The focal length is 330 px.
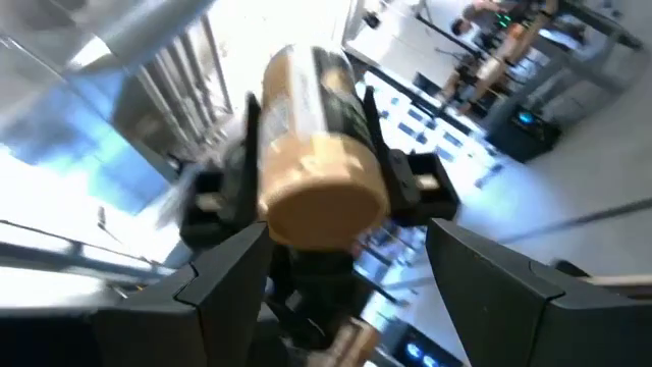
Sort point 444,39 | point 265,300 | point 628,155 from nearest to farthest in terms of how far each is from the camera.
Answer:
point 265,300 < point 628,155 < point 444,39

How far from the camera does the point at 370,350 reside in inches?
58.93

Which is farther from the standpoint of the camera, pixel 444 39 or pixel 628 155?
pixel 444 39

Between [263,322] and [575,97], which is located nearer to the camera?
[263,322]

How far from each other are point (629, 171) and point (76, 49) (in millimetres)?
3150

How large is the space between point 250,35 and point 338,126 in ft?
11.835

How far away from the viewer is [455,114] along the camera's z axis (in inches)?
161.23

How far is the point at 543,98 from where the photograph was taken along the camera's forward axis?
10.406 feet

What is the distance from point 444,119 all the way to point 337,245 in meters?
4.553

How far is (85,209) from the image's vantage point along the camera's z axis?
7.592 ft

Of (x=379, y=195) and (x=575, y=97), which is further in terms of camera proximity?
(x=575, y=97)

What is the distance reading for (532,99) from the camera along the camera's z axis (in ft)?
10.651

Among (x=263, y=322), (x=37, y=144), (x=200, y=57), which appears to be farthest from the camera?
(x=200, y=57)

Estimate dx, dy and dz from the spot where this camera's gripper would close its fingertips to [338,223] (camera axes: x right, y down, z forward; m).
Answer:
(-0.004, 0.001, 0.049)

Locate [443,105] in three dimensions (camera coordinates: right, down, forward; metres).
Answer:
(1.561, -1.001, 4.324)

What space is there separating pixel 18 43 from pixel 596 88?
3.932m

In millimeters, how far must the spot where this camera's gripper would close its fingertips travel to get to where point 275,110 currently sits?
88

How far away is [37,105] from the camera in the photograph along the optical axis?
1598 mm

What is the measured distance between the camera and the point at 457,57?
13.941 ft

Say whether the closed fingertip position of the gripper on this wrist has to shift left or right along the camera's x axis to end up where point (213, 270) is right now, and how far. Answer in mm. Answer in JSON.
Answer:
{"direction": "left", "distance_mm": 34}

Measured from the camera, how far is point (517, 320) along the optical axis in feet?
0.232

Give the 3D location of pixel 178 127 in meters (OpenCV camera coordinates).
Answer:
(-1.365, -0.510, 3.109)

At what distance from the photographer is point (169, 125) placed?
303.2cm

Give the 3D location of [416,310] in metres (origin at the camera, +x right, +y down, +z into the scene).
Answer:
(0.976, 1.357, 3.506)

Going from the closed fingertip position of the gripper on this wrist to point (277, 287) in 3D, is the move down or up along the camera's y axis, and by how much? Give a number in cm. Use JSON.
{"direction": "down", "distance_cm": 8.3}

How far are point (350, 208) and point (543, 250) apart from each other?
2.616 meters

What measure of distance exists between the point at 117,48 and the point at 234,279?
7.072 ft
